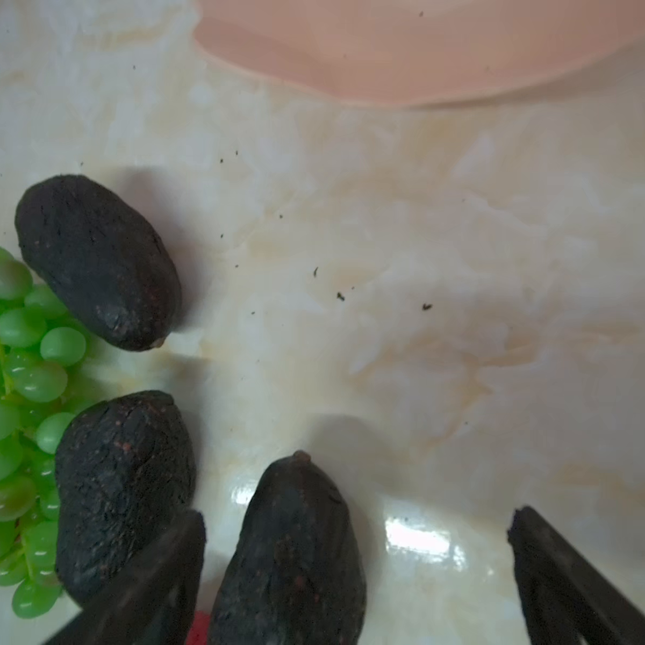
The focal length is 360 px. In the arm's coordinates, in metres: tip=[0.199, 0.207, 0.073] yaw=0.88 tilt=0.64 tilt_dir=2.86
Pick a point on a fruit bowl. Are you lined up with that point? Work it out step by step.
Fruit bowl: pixel (366, 52)
Going straight down, the gripper lands at: (394, 464)
Gap right in the image ≈ -0.005 m
Gap up in the image ≈ 0.168 m
Image right, in the arm's axes = (cos(yaw), sin(yaw)) = (cos(0.88), sin(0.88)) = (0.637, 0.771)
Image up, in the arm's axes = (-sin(yaw), cos(yaw)) = (-0.771, 0.637)
Move = gap right · image right + gap up · image up = -0.005 · (0.637, 0.771) + 0.168 · (-0.771, 0.637) = (-0.133, 0.103) m
New position = tip + move = (0.199, 0.207) + (-0.133, 0.103) = (0.066, 0.310) m
Distance to move = √((-0.133)² + 0.103²) = 0.168 m
Lined up (within 0.02 m)? 0.168 ≥ 0.02, so no
